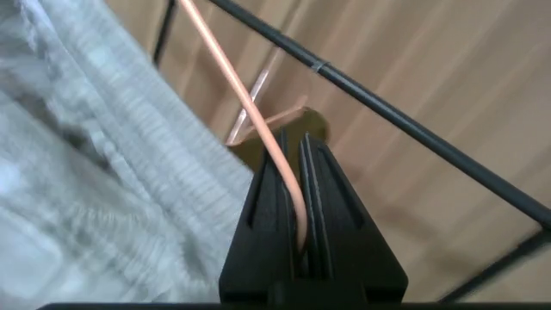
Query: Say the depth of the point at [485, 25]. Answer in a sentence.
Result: The point at [485, 25] sits about 48.9 centimetres away.
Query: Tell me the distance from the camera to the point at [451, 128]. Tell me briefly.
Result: 57.3 centimetres from the camera.
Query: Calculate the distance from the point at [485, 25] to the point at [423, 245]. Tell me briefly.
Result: Roughly 50.8 centimetres.
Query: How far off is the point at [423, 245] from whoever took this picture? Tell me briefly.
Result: Maybe 70.7 centimetres.
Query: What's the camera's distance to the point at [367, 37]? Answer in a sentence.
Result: It's roughly 55.4 centimetres from the lens.
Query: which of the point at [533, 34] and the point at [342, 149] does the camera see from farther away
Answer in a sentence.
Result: The point at [342, 149] is the more distant one.
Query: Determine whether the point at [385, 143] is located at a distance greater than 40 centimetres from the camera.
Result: Yes
